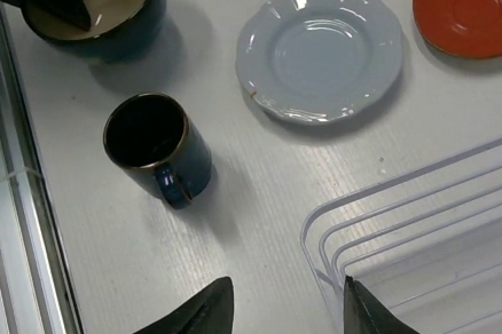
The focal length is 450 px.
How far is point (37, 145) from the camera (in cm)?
42.9
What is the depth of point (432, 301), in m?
0.34
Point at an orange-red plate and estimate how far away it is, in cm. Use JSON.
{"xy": [478, 10], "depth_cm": 40.0}
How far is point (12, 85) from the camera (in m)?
0.45
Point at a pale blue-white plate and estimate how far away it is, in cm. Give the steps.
Position in the image: (320, 53)
Endpoints: (237, 54), (401, 54)
Span in pixels = 401 - 237 = 164 px
True span: about 14.7 cm
Distance = focal length * true span / span in pixels = 450 * 14.7 / 164 = 40.3 cm
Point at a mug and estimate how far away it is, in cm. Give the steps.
Position in the image: (151, 140)
Endpoints: (118, 106), (204, 187)
Span in pixels = sqrt((204 - 118)^2 + (187 - 106)^2) = 118 px
True span: about 9.1 cm
Distance = focal length * true span / span in pixels = 450 * 9.1 / 118 = 34.7 cm
